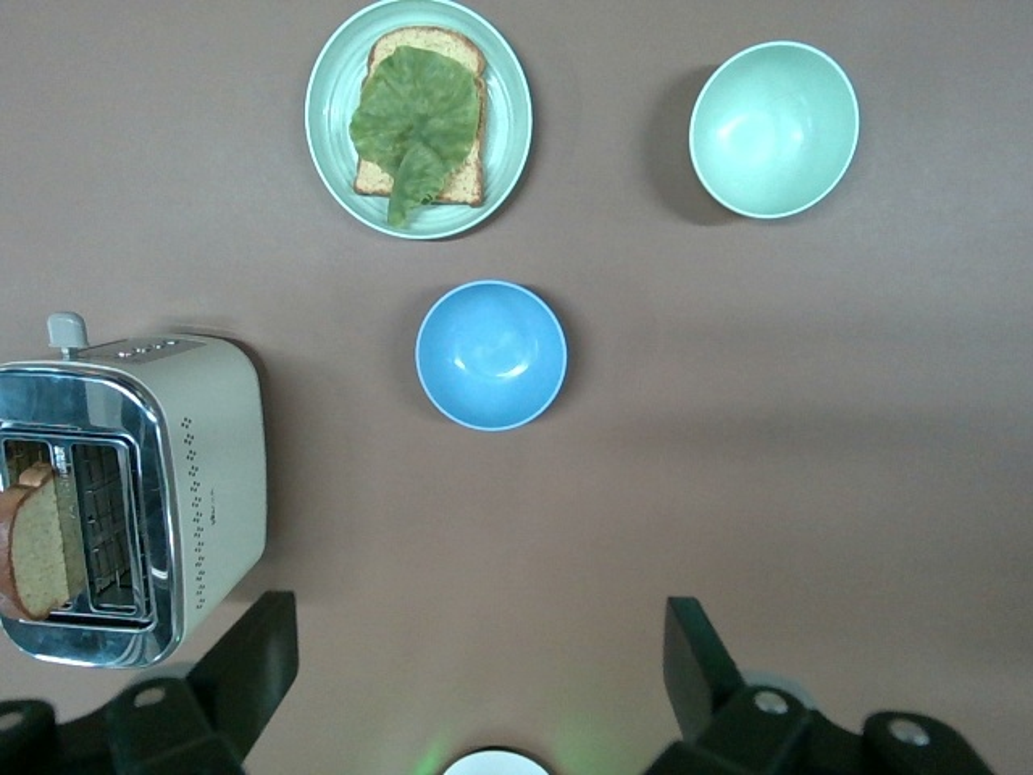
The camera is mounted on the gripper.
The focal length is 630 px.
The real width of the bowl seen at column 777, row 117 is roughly 5 inches.
